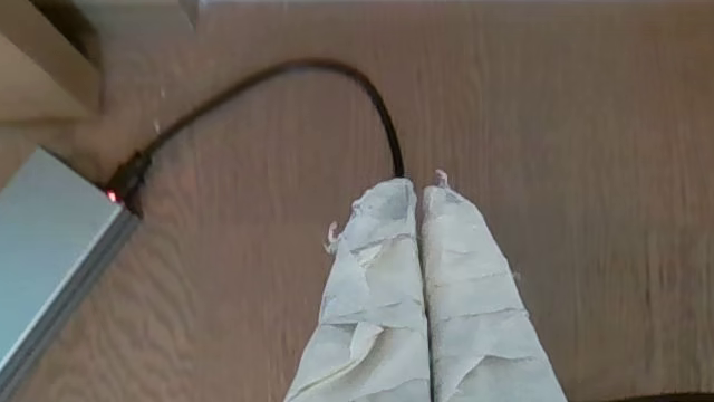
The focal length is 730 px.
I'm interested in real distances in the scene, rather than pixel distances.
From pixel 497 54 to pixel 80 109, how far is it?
0.386 metres

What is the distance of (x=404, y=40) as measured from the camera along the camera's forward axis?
698 millimetres

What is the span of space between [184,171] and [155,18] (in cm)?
14.7

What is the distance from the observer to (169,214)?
0.670 meters

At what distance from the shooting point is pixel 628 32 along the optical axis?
0.691 metres

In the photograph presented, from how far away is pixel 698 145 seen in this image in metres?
0.666

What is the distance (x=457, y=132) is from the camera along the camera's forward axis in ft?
2.221

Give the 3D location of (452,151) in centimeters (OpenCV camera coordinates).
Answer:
(8.7, -4.5, 67.3)

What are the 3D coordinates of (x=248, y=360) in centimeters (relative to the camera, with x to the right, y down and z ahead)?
(-9.7, 14.2, 63.8)

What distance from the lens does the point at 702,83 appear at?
2.225 ft

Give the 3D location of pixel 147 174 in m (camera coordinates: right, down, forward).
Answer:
(-0.197, -0.024, 0.679)

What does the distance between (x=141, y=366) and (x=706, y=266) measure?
20.10 inches

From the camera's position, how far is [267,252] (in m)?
0.659

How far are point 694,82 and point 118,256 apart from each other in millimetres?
554

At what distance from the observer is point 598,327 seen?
634 millimetres

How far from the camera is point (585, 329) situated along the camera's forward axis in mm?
634

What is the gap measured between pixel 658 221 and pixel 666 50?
16.2cm

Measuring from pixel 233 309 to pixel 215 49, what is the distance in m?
0.251
